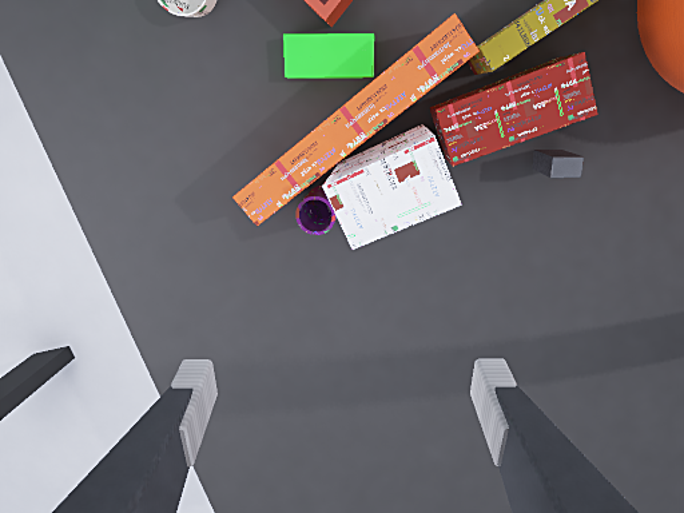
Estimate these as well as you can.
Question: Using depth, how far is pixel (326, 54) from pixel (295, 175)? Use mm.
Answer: 138

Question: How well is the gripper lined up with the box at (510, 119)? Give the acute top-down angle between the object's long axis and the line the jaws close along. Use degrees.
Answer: 21

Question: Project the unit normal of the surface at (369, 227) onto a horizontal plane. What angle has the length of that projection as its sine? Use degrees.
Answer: 0

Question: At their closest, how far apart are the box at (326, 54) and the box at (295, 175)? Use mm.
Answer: 6

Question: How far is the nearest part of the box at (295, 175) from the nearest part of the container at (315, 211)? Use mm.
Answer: 10

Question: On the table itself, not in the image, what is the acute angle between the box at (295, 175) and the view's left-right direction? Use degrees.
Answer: 38

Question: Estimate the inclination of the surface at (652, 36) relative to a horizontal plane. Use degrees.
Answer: 82

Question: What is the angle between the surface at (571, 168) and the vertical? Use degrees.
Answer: 90

